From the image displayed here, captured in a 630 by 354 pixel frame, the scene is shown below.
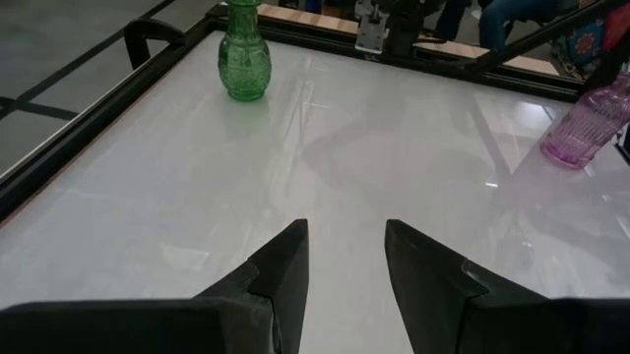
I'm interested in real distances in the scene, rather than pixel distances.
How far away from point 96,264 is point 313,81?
1.291 feet

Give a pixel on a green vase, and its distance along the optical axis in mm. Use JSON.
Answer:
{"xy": [243, 64], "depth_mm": 424}

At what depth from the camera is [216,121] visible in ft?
1.40

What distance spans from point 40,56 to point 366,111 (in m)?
2.47

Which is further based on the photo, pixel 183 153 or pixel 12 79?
pixel 12 79

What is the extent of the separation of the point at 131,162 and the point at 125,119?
83mm

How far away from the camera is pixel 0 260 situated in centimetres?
26.8

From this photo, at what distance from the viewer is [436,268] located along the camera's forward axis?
70 mm

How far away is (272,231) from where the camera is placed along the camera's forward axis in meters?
0.32

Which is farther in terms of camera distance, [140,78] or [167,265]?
[140,78]

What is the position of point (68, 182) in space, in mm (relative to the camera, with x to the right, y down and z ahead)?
(-262, 2, 330)

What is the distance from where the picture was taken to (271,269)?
69mm

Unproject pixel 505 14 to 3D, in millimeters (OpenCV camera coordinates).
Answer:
(1102, -979, 1856)

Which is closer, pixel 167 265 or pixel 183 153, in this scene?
pixel 167 265

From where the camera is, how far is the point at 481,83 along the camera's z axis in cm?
59.6

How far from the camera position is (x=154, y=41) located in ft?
1.76

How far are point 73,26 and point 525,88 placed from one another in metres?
2.96

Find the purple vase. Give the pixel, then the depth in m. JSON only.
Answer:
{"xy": [581, 128], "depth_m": 0.425}

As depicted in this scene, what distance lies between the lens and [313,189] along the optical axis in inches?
14.47
